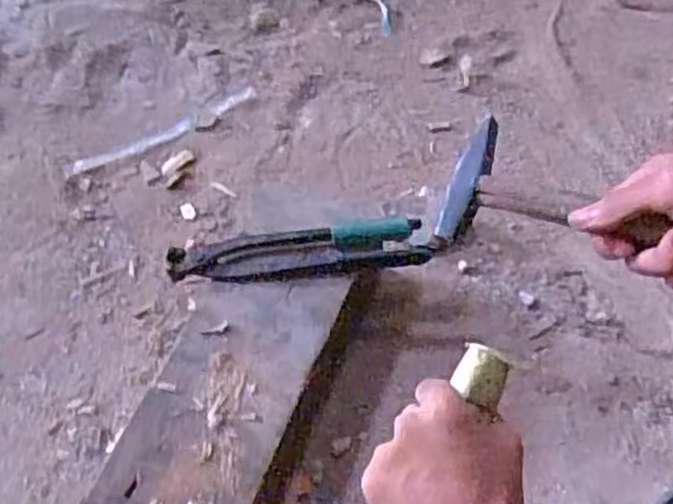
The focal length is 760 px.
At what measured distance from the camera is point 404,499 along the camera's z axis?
419mm

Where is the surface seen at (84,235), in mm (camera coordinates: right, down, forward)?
(-261, -17, 781)

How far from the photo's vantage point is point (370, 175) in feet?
2.70

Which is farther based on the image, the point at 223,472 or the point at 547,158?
the point at 547,158

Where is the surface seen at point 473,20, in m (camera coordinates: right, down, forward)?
(0.174, -0.295, 0.977)

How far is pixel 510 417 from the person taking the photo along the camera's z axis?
2.138ft

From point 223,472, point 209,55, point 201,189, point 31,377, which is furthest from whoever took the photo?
point 209,55

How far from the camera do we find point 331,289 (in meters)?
0.64

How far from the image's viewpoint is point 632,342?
69.3cm

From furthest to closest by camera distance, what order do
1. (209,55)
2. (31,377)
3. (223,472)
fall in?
(209,55), (31,377), (223,472)

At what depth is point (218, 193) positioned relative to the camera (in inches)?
31.69

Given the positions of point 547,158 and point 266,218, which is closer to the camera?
point 266,218

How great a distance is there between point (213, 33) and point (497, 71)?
1.195 feet

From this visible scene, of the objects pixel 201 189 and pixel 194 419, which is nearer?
pixel 194 419

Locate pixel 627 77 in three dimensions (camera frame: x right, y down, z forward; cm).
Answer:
(34.1, -20.5, 90.9)

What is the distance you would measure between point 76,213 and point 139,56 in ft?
0.86

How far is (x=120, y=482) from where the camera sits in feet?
1.80

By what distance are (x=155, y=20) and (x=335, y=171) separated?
1.200 feet

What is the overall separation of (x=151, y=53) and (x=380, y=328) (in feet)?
1.61

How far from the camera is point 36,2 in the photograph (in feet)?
3.35

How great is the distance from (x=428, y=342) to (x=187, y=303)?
231 mm

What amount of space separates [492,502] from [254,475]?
0.662 ft

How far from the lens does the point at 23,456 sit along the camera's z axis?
64.2cm
